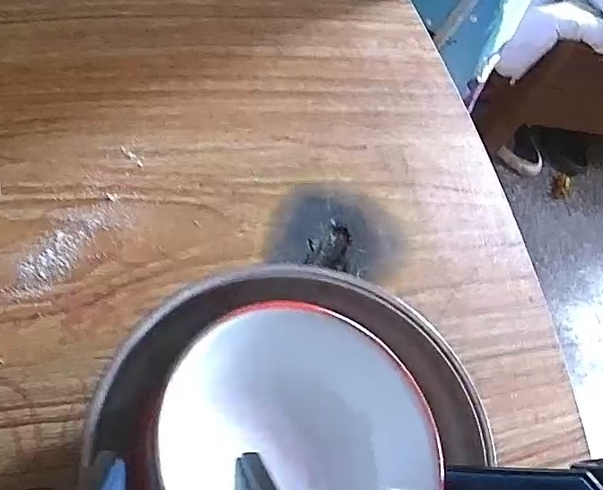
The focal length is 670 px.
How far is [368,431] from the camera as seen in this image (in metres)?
0.192

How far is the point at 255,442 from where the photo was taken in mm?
178

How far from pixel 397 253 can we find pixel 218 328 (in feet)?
0.426

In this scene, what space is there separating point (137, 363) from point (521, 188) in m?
1.337

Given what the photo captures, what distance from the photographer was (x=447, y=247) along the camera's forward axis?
0.297m

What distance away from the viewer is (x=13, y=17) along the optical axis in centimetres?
28.9

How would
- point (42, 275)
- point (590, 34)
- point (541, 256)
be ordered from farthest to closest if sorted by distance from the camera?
point (541, 256)
point (590, 34)
point (42, 275)

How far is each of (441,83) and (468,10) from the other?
17.6cm

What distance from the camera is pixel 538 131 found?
1430 mm

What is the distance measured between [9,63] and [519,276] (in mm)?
252

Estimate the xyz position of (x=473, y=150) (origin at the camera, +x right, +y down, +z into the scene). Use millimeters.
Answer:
(88, -49, 334)

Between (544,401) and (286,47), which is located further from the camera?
(286,47)

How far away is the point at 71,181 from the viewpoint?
0.841ft

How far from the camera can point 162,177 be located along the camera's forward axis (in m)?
0.270

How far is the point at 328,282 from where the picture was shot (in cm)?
20.5

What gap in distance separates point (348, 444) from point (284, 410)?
2.2cm

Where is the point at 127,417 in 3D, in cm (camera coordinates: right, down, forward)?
(-4.4, 4.5, 16.6)

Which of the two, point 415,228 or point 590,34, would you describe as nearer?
point 415,228

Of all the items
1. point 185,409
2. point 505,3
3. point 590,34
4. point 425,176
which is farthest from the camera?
point 590,34

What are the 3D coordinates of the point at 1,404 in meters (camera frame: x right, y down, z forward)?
(-0.101, 0.054, 0.207)

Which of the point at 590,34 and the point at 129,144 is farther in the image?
the point at 590,34

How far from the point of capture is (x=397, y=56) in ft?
1.154

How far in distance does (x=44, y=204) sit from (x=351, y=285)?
12.5 cm
